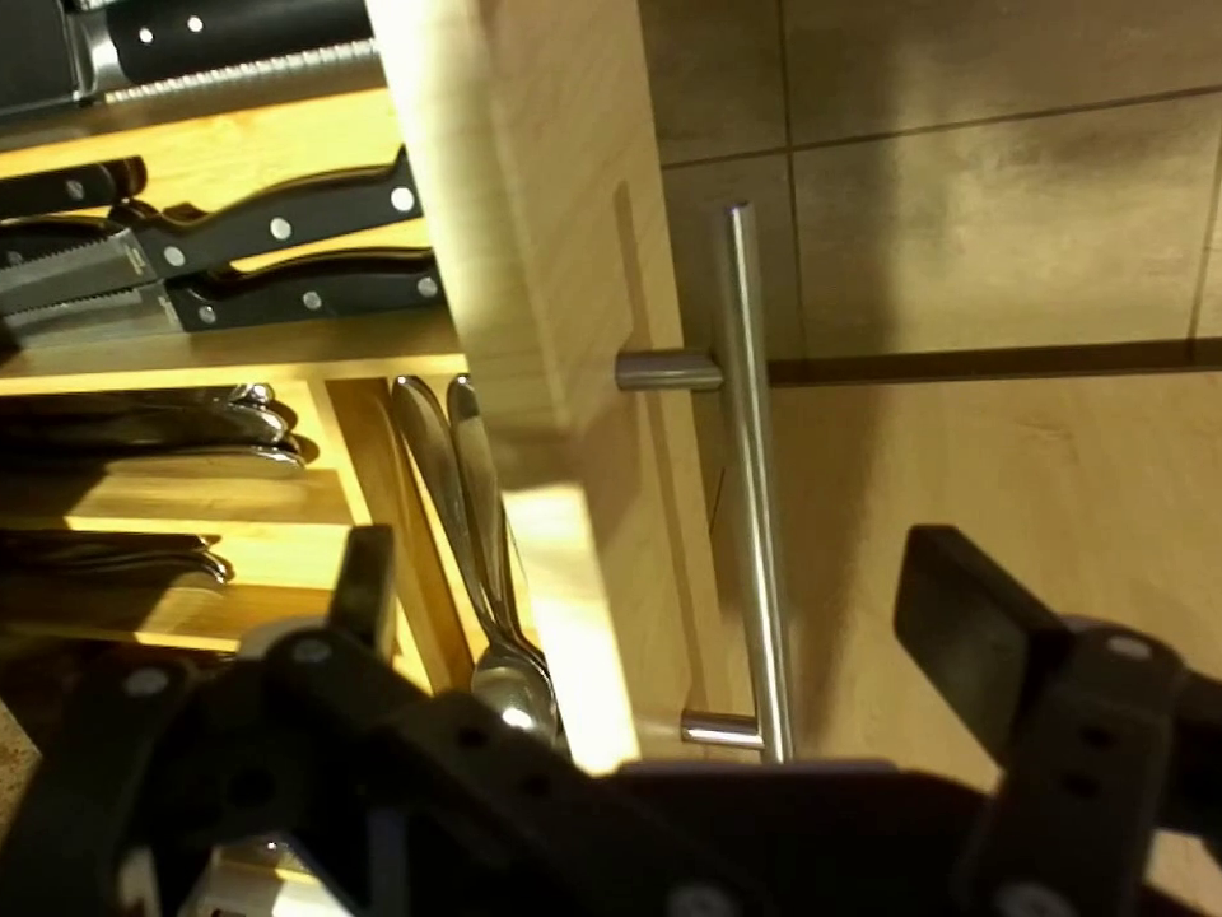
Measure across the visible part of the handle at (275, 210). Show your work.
True size ~ 1.7 cm
Opposite edges: (270, 189), (285, 248)
Apparent size = sqrt((285 - 270)**2 + (248 - 189)**2) = 61 px
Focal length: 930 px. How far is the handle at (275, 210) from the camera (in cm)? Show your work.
Distance = focal length * true size / apparent size = 930 * 1.7 / 61 = 25.9 cm
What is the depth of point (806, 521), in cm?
81.2
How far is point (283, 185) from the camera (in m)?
0.276
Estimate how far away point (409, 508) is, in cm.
33.0
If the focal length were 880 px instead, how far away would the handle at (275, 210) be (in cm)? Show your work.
Distance = focal length * true size / apparent size = 880 * 1.7 / 61 = 24.5 cm
